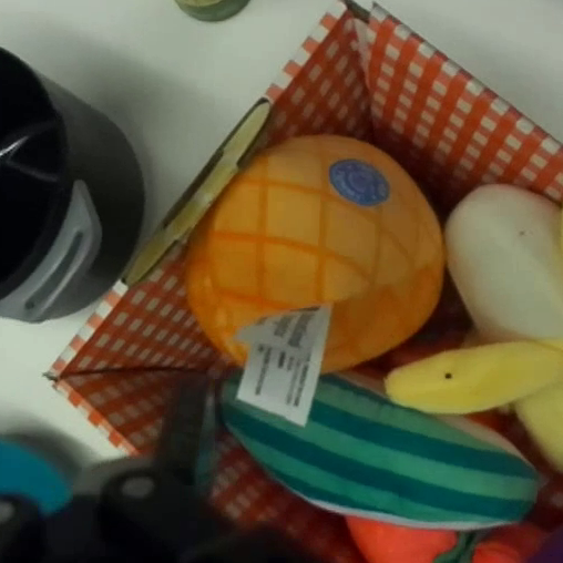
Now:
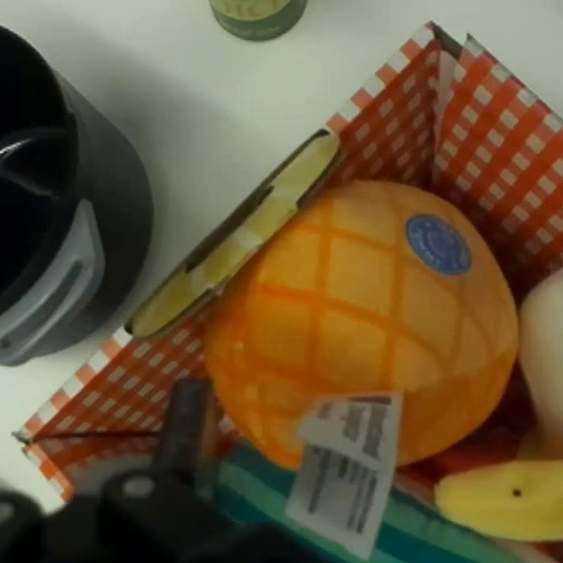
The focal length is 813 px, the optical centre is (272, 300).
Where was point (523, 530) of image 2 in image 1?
[457, 404]
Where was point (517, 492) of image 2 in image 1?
[448, 375]
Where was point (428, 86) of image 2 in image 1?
[351, 49]
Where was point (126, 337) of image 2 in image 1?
[123, 287]
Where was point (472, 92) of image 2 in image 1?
[384, 50]
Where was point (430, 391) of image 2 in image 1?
[358, 300]
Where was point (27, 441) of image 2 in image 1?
[55, 379]
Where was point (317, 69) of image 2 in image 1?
[272, 38]
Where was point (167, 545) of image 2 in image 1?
on the gripper
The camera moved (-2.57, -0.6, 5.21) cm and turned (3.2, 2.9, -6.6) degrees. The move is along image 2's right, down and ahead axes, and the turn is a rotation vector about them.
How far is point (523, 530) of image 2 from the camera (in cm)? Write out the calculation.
Match in image 1: (457, 404)
Lens distortion: small
Corrected for the turn = (457, 404) rotated by (-3.2, -2.9, 6.6) degrees = (400, 467)
Shift in x = 400 - 523 = -123 px
Pixels from centre = 400 - 272 = 128 px
Depth = (focal length · move right - pixels from centre · move ahead) / shift = (813 · (-2.57) - 128 · 5.21) / (-123) = (-2089.41 - 666.88) / (-123) = -2756.29 / (-123) = 22.4 cm
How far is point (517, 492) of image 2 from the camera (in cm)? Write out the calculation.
Match in image 1: (448, 375)
Lens distortion: small
Corrected for the turn = (448, 375) rotated by (-3.2, -2.9, 6.6) degrees = (394, 437)
Shift in x = 394 - 517 = -123 px
Pixels from centre = 394 - 272 = 122 px
Depth = (focal length · move right - pixels from centre · move ahead) / shift = (813 · (-2.57) - 122 · 5.21) / (-123) = (-2089.41 - 635.62) / (-123) = -2725.03 / (-123) = 22.2 cm
